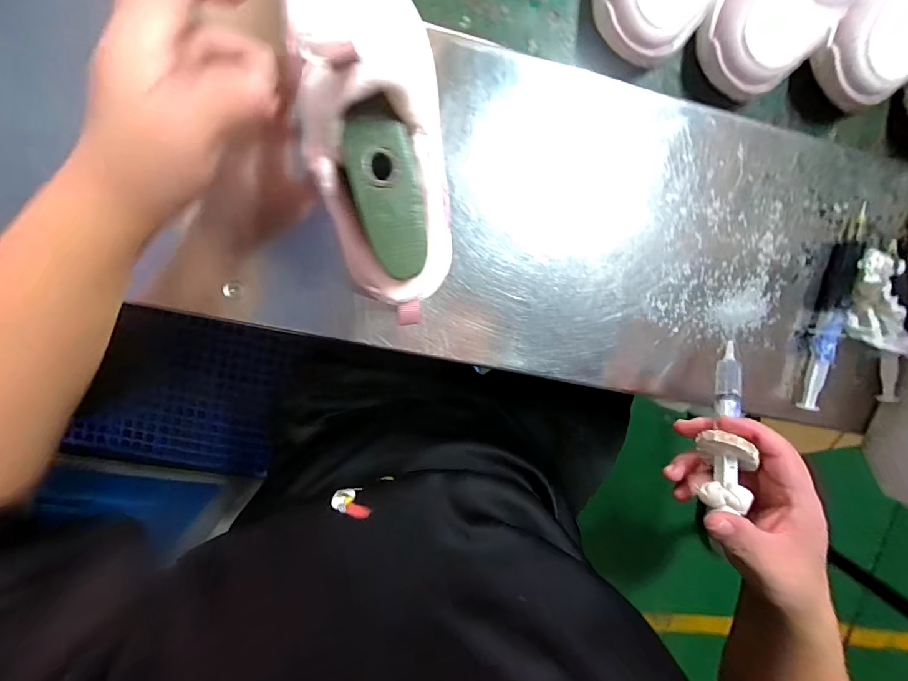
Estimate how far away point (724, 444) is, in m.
0.276
